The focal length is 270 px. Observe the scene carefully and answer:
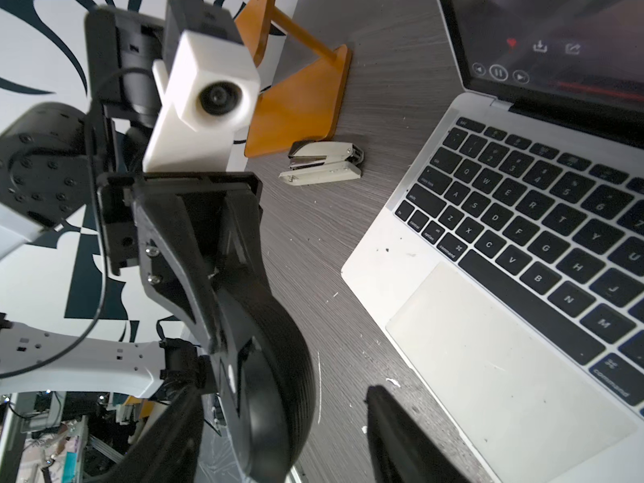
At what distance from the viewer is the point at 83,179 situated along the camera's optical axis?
0.174 meters

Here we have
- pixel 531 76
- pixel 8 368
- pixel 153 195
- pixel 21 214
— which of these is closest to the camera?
pixel 153 195

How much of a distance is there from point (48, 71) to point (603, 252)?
2.449 feet

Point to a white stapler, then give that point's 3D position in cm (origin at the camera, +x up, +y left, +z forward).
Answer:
(324, 163), at (10.2, 0.0, 38.5)

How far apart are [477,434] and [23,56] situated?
768mm

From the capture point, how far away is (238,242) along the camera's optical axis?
0.488 feet

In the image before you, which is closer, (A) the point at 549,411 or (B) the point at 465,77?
(A) the point at 549,411

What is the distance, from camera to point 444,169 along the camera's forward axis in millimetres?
277

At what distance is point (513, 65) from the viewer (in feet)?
0.709

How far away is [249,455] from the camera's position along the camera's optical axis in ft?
0.297

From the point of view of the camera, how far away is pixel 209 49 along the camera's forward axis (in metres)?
0.102

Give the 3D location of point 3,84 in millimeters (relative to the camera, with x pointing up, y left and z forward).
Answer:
(247, 534, 389)

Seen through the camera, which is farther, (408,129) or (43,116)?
(408,129)

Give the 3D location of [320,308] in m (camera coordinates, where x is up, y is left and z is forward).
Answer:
(-0.086, 0.005, 0.369)

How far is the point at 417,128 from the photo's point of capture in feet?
1.028

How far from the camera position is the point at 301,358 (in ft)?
0.334

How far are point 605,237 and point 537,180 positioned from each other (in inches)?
2.09

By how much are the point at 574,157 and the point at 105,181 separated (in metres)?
0.301
